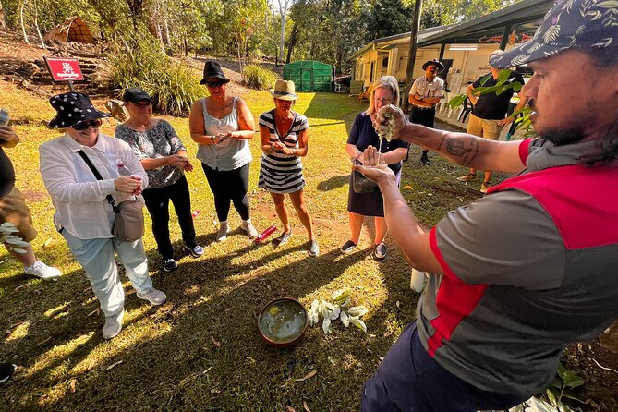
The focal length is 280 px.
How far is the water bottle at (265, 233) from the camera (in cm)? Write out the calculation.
Opposite edges: (254, 242), (276, 226)
Physical span ~ 41.4 cm
Apparent span = sqrt((276 - 254)**2 + (242 - 226)**2) = 27 px
Depth = focal length * physical span / apparent span = 280 * 41.4 / 27 = 429.3 cm
